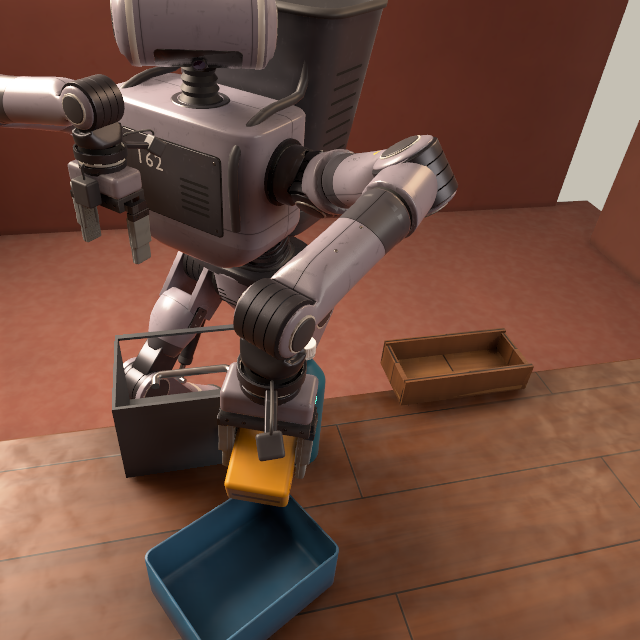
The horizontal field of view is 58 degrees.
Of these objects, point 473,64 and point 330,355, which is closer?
point 330,355

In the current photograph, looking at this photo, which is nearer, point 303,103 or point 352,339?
point 303,103

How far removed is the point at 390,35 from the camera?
2.522 metres

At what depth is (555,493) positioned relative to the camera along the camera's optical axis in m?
0.792

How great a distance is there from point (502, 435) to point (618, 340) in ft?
5.836

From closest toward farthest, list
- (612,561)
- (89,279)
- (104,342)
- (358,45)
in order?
1. (612,561)
2. (358,45)
3. (104,342)
4. (89,279)

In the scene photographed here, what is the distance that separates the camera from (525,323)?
2.414m

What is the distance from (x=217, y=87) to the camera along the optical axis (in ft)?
3.258

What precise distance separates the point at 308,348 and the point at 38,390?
1.550 m

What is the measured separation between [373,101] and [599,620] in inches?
96.24

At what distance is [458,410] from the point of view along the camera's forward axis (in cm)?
90.3

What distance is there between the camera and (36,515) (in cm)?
70.9

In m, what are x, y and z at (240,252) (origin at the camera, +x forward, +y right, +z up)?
(1.035, -0.143, 0.121)

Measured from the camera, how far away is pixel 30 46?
2.221 m

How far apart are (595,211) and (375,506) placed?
10.180 feet

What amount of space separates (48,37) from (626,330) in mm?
2603

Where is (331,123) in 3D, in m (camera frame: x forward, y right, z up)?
(1.109, 0.022, 0.378)

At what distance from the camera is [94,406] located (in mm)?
1879

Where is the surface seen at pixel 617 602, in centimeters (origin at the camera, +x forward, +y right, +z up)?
(67.6, 34.9, -33.1)

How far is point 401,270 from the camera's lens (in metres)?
2.668

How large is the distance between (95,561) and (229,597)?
164 mm

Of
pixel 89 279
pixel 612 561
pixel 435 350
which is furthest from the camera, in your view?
pixel 89 279

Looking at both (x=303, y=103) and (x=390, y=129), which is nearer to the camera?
(x=303, y=103)
